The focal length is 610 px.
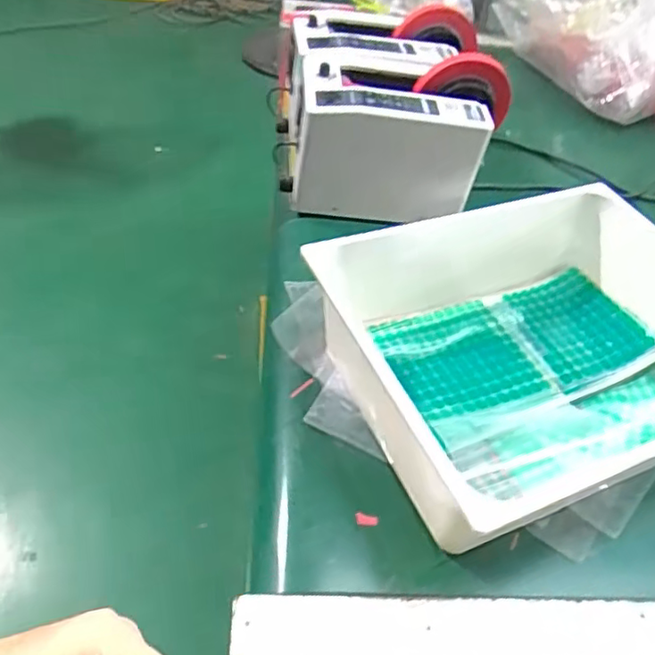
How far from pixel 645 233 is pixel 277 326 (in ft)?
1.293

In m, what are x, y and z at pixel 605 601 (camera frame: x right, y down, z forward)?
(0.212, 0.208, 0.463)

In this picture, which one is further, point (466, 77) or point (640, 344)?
point (466, 77)

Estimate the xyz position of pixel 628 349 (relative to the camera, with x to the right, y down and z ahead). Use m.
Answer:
(0.305, 0.022, 0.616)

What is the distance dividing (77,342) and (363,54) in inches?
45.65

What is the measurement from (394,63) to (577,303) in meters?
0.372

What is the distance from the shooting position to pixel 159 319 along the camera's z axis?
5.147 feet

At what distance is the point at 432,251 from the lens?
1.967 ft

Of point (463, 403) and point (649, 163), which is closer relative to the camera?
point (463, 403)

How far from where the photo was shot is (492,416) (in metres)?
0.542

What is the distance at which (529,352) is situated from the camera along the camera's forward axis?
614 millimetres

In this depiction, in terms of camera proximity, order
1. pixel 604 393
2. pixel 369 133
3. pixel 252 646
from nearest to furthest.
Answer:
pixel 252 646 < pixel 604 393 < pixel 369 133

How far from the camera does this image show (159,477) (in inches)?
55.48

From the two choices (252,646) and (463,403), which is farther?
(463,403)

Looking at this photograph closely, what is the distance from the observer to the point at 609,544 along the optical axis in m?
0.496

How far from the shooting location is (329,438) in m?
0.545

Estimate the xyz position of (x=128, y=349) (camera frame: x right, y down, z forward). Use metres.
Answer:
(-0.515, 0.056, 1.571)

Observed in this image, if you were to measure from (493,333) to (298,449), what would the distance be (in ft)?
0.779

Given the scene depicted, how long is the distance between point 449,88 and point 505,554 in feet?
1.663

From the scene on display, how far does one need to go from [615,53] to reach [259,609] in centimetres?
94.8

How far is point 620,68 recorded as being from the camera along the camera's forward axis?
3.109 feet

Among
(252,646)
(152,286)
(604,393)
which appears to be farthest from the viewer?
(152,286)

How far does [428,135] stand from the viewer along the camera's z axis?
681mm
